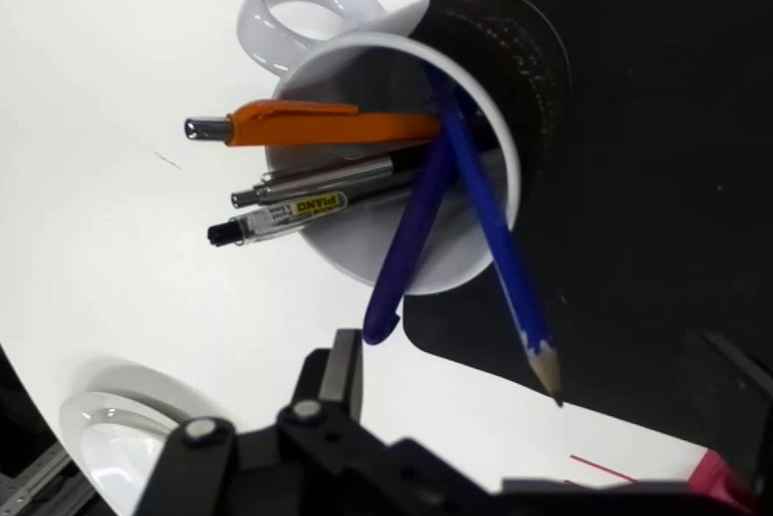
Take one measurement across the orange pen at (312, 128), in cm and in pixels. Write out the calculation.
Real span ~ 1.4 cm
Opposite edges: (312, 102), (312, 146)
Span in pixels = 146 - 102 = 44 px
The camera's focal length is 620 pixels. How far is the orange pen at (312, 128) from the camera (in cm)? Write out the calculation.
Distance = focal length * real span / span in pixels = 620 * 1.4 / 44 = 19.7 cm
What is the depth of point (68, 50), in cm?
36.5
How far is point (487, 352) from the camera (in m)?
0.361
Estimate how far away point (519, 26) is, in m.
0.220
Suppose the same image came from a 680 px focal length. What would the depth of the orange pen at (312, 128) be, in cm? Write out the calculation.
Distance = focal length * real span / span in pixels = 680 * 1.4 / 44 = 21.6 cm
